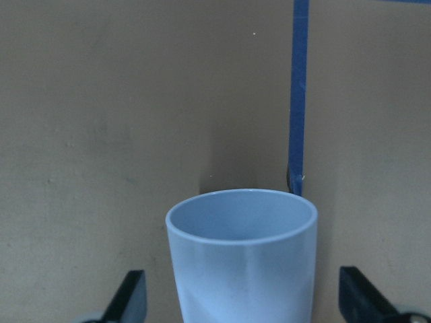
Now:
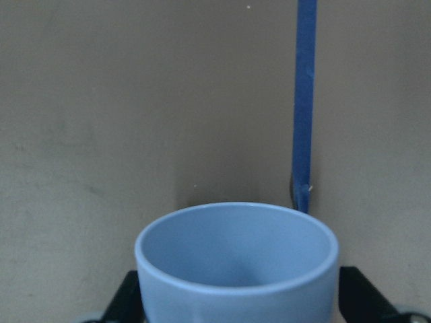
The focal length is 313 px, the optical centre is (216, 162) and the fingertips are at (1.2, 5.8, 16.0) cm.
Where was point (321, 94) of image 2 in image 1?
[311, 102]
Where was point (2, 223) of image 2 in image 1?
[53, 207]
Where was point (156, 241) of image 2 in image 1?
[180, 217]
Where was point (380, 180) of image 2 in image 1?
[358, 171]
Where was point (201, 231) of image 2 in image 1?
[215, 212]
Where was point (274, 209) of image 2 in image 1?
[271, 193]
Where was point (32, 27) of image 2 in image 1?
[82, 48]
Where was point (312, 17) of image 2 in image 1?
[304, 42]
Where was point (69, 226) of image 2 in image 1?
[108, 209]
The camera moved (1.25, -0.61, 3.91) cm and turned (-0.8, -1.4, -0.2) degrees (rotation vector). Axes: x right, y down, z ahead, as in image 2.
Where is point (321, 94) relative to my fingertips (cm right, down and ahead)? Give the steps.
Match in image 1: (311, 102)
Lens distortion: small
With the camera's turn undone = (311, 102) rotated by (0.8, 1.4, 0.2) degrees = (320, 97)
Parallax in y = 97 - 94 = 3 px, too small to triangulate
Depth ≈ 16.0 cm
Right of the camera = (x - centre x) · depth / focal length = (321 - 216) · 16.0 / 313 = 5.4 cm
Down from the camera = (y - centre y) · depth / focal length = (94 - 162) · 16.0 / 313 = -3.5 cm
From the fingertips = (right, down, depth) - fingertips = (5.4, -3.5, 16.0) - (1.2, 5.8, 16.0) = (4.2, -9.3, 0.0) cm
Is that point where the fingertips would close? no
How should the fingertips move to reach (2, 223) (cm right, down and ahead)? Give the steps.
Match in image 1: (53, 207)
Lens distortion: small
With the camera's turn undone = (53, 207) rotated by (0.8, 1.4, 0.2) degrees = (63, 201)
Parallax in x = 63 - 2 = 61 px
Pixels from centre = 63 - 216 = -153 px
Depth = (focal length · move right - pixels from centre · move ahead) / parallax = (313 · 1.25 - (-153) · 3.91) / 61 = (391.25 - (-598.23)) / 61 = 989.48 / 61 = 16.2 cm
Right of the camera = (x - centre x) · depth / focal length = (2 - 216) · 16.2 / 313 = -11.1 cm
Down from the camera = (y - centre y) · depth / focal length = (223 - 162) · 16.2 / 313 = 3.2 cm
From the fingertips = (right, down, depth) - fingertips = (-11.1, 3.2, 16.2) - (1.2, 5.8, 16.0) = (-12.3, -2.6, 0.2) cm
Is that point where the fingertips would close? no
